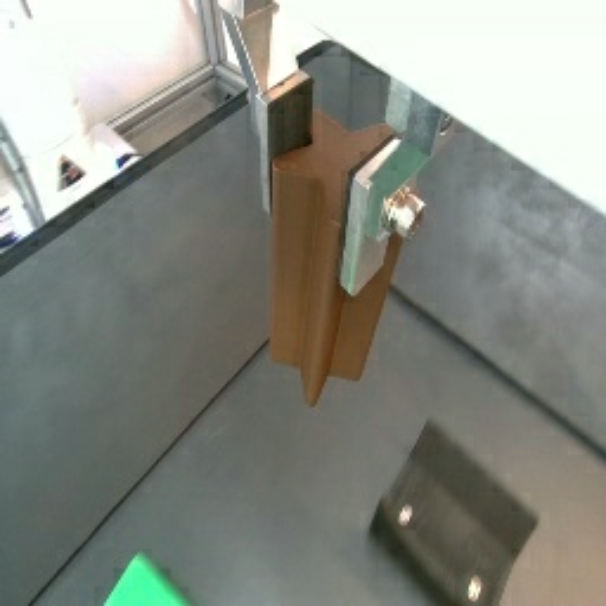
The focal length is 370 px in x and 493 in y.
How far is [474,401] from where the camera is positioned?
0.450 metres

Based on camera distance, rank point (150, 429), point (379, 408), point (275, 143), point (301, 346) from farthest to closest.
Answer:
point (379, 408)
point (150, 429)
point (301, 346)
point (275, 143)

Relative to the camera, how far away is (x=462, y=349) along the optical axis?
1.594 feet

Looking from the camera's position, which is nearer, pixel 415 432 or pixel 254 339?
pixel 415 432

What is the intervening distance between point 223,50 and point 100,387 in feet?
2.542

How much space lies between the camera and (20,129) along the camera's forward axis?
0.438 metres

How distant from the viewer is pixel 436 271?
0.499m

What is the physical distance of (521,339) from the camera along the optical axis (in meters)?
0.447

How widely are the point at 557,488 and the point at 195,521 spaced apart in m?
0.390

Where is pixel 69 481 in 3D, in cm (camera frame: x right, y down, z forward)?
(-22.9, 13.4, 37.2)

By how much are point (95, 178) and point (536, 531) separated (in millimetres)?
642

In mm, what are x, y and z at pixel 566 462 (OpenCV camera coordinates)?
(303, 132, 410)

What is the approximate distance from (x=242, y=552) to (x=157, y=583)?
0.286 ft

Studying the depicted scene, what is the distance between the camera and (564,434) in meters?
0.426

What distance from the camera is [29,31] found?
0.416 metres

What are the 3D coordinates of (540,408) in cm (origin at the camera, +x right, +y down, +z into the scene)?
(29.5, 9.3, 44.3)

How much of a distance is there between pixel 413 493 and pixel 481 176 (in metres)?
0.310

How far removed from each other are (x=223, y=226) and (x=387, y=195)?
0.378 meters

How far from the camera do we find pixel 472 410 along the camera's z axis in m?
0.444

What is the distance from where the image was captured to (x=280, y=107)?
131 mm

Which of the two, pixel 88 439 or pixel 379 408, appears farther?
pixel 379 408

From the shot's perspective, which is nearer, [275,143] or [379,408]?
[275,143]

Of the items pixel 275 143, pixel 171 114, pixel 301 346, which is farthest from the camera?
pixel 171 114
